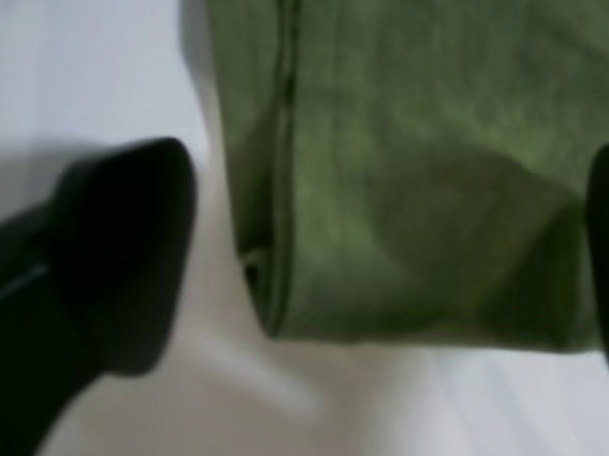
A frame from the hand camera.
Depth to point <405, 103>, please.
About 10.8 centimetres.

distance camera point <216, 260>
About 12.1 centimetres.

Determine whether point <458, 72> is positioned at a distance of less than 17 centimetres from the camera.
Yes.

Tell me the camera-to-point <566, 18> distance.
About 11.1 centimetres.

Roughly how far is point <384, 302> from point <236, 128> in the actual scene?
About 5.0 centimetres.

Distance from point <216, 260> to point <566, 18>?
About 9.1 centimetres.

